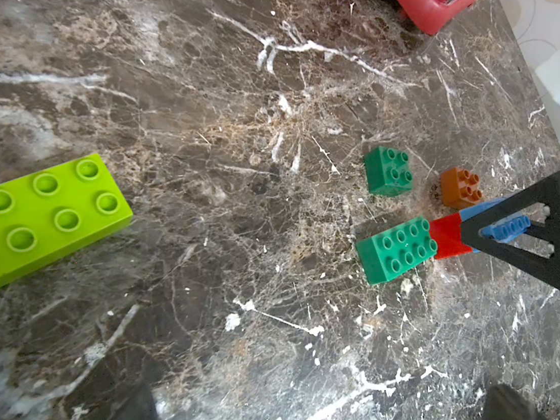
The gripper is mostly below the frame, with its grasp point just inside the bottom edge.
(1) The lime green oblong brick within 10 in of the fingers' ends?
(a) Yes
(b) No
Solution: a
